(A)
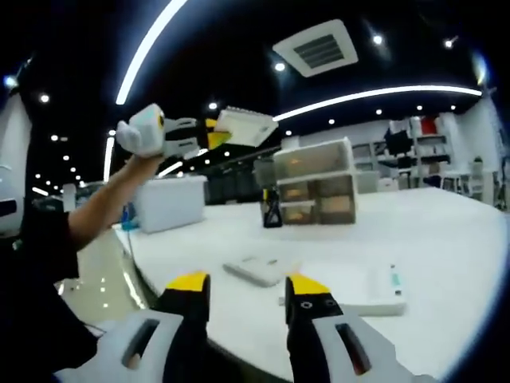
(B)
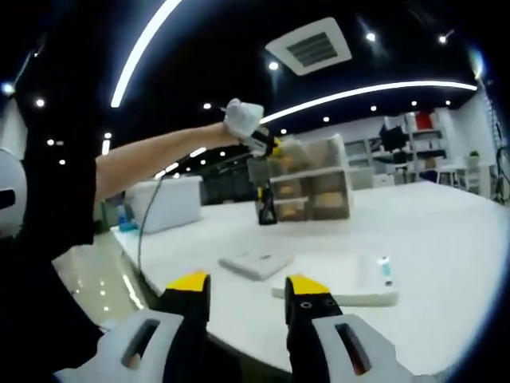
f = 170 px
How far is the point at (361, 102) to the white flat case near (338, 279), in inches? 201.6
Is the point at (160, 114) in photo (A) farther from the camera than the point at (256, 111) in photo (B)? no
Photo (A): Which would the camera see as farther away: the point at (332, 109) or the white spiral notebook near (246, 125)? point at (332, 109)
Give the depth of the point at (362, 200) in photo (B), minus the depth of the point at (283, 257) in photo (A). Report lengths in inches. 14.4
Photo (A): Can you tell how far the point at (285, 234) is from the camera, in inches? 17.6
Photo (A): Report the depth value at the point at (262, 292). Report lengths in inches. 7.7
